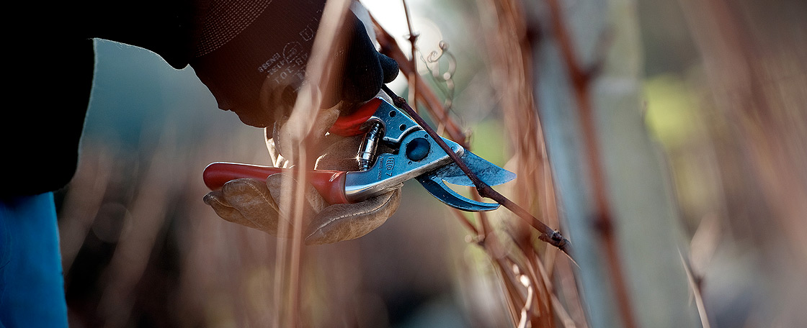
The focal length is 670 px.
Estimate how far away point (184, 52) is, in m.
0.424
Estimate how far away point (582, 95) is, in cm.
35.3
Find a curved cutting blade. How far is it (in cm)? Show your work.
Location: (477, 168)
Edge pixels: (431, 173), (515, 173)
Size in the image = 515 − 431 = 84 px
True size ≈ 5.8 cm
Distance = focal length × true size / size in the image = 670 × 5.8 / 84 = 46.3 cm
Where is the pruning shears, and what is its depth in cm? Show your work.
Location: (385, 162)
Edge pixels: (208, 165), (513, 175)
Size in the image = √((513 − 208)² + (175 − 165)²) = 305 px
True size ≈ 22.1 cm
Distance = focal length × true size / size in the image = 670 × 22.1 / 305 = 48.5 cm
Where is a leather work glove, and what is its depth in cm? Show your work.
Location: (317, 211)
Edge pixels: (204, 198), (399, 188)
Size in the image = √((399 − 204)² + (198 − 188)²) = 195 px
True size ≈ 13.5 cm
Distance = focal length × true size / size in the image = 670 × 13.5 / 195 = 46.4 cm
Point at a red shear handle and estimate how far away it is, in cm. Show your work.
Location: (258, 172)
Edge pixels: (205, 170), (344, 186)
Size in the image = √((344 − 205)² + (186 − 170)²) = 140 px
True size ≈ 10.1 cm
Distance = focal length × true size / size in the image = 670 × 10.1 / 140 = 48.3 cm
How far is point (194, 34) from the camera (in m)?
0.417
